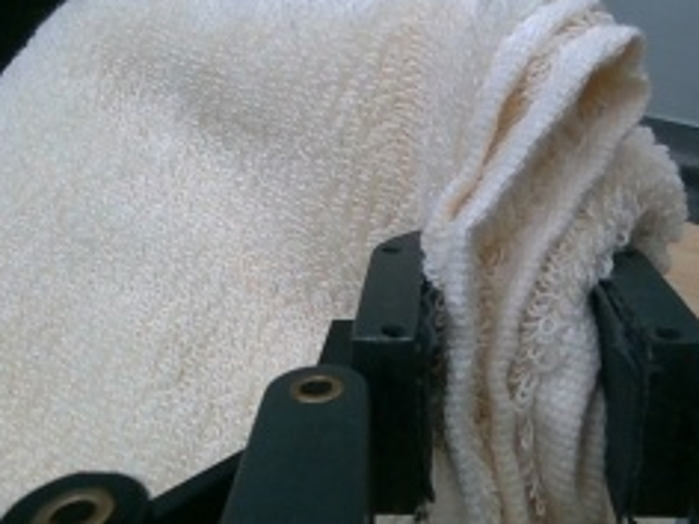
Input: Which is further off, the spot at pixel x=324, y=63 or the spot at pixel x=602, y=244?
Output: The spot at pixel x=324, y=63.
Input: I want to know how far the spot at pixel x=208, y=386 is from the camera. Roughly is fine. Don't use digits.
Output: Thirteen centimetres.
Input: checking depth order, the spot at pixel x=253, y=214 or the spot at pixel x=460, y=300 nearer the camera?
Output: The spot at pixel x=460, y=300.
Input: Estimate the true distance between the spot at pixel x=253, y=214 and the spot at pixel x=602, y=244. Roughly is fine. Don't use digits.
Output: Eight centimetres.
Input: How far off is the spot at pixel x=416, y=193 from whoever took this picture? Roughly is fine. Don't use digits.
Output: Eleven centimetres.
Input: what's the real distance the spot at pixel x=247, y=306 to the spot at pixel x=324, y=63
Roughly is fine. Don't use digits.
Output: Five centimetres.
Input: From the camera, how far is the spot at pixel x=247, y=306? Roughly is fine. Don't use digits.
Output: Thirteen centimetres.
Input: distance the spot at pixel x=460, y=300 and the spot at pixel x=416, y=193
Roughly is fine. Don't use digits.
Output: Three centimetres.
